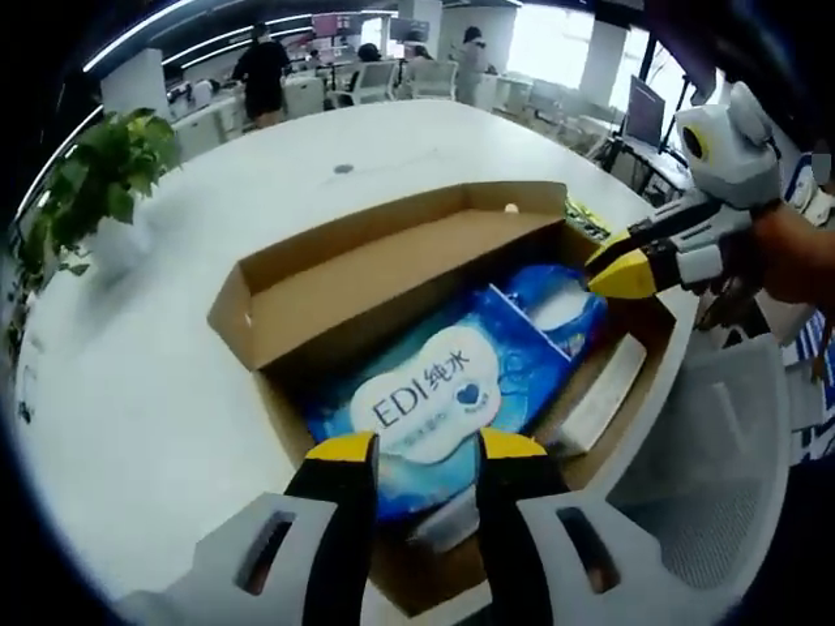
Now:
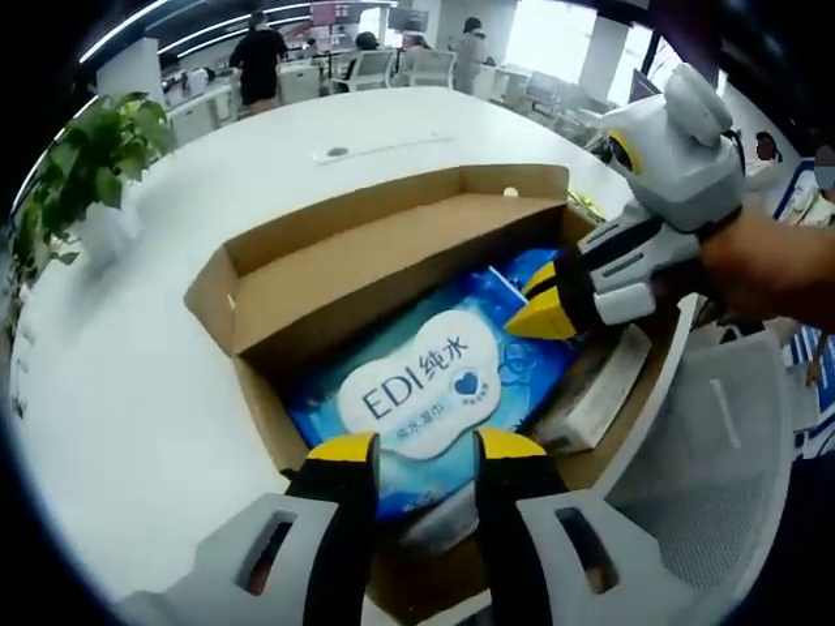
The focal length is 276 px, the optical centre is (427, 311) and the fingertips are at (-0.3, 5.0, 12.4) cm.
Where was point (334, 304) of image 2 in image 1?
[348, 321]
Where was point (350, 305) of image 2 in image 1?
[361, 322]
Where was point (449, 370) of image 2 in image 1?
[452, 381]
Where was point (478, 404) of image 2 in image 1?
[479, 413]
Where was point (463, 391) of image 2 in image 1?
[465, 401]
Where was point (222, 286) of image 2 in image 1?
[240, 304]
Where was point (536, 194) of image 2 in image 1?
[536, 210]
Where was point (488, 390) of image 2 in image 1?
[488, 400]
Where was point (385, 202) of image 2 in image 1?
[392, 220]
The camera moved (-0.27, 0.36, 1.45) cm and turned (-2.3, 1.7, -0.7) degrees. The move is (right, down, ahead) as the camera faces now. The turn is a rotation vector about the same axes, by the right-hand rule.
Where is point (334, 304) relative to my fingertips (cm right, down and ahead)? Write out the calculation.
Match in image 1: (348, 321)
Lens distortion: small
Without the rotation = (348, 321) rotated by (2.3, -1.7, 0.7) degrees = (339, 309)
Disparity in x = 339 - 334 = 5 px, too small to triangulate
Estimated depth ≈ 13.9 cm
Right of the camera ≈ -4.9 cm
Down from the camera ≈ -0.4 cm
From the fingertips = (right, down, depth) - fingertips = (-4.9, -0.4, 13.9) - (-0.3, 5.0, 12.4) = (-4.6, -5.4, 1.5) cm
Between the fingers? no
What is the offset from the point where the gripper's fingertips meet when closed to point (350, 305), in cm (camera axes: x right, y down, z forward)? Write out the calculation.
Match in image 1: (361, 322)
Lens distortion: small
Without the rotation = (361, 322) rotated by (2.3, -1.7, 0.7) degrees = (352, 310)
Disparity in y = 310 - 305 = 5 px, too small to triangulate
Estimated depth ≈ 14.7 cm
Right of the camera = (x - centre x) · depth / focal length = (350 - 427) · 14.7 / 276 = -4.1 cm
Down from the camera = (y - centre y) · depth / focal length = (305 - 311) · 14.7 / 276 = -0.3 cm
From the fingertips = (right, down, depth) - fingertips = (-4.1, -0.3, 14.7) - (-0.3, 5.0, 12.4) = (-3.8, -5.3, 2.3) cm
Between the fingers? no
